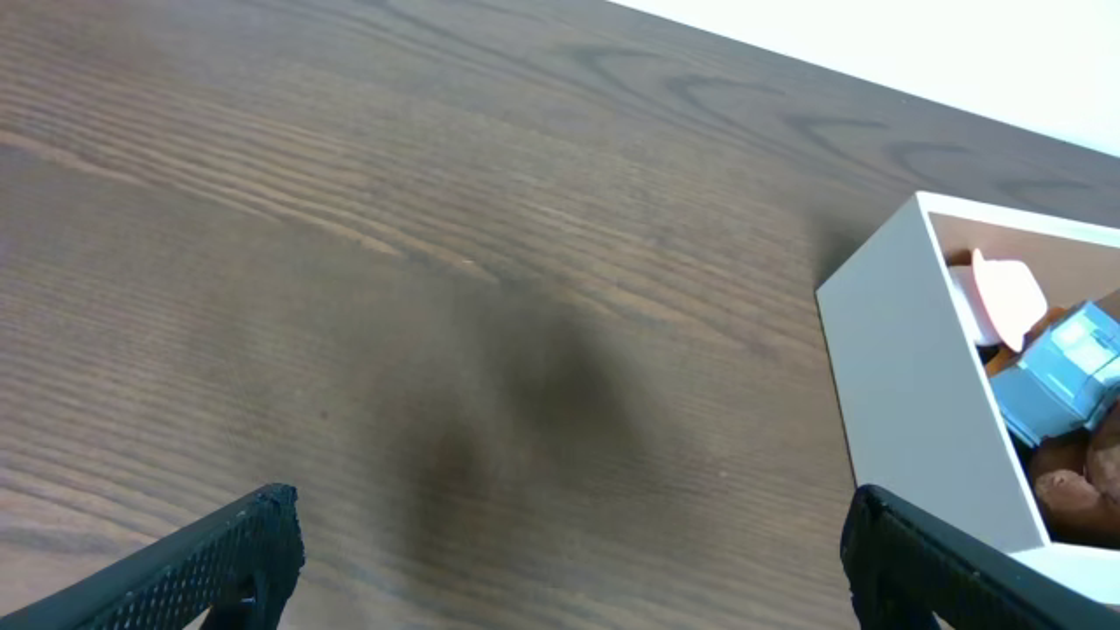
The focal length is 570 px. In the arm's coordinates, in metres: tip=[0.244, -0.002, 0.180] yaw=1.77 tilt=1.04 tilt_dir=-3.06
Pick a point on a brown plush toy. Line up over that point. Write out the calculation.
Brown plush toy: pixel (1075, 462)
Spot straight below the gripper: (475, 617)
Error right in the picture ~ 0.306 m
Error up in the picture ~ 0.075 m
Picture right, in the arm's axes = (cos(yaw), sin(yaw)) = (cos(1.77), sin(1.77)) = (-0.198, 0.980)
Picture up, in the arm's axes = (-sin(yaw), cos(yaw)) = (-0.980, -0.198)
Move = error right * picture right + error up * picture up = 0.306 * (-0.198, 0.980) + 0.075 * (-0.980, -0.198) = (-0.134, 0.285) m
Goal = tip + move = (0.244, -0.002) + (-0.134, 0.285) = (0.110, 0.283) m
Distance to move = sqrt((-0.134)**2 + 0.285**2) = 0.315 m
Lined up before moving (within 0.02 m)? 0.315 >= 0.02, so no
